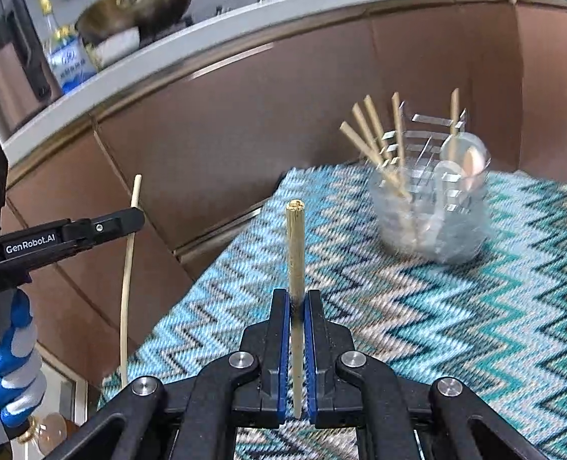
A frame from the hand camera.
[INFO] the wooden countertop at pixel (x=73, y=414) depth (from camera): No wooden countertop in this image
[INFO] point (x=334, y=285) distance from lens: 38cm
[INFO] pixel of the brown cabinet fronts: (x=239, y=128)
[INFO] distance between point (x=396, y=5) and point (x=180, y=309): 72cm
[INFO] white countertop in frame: Yes
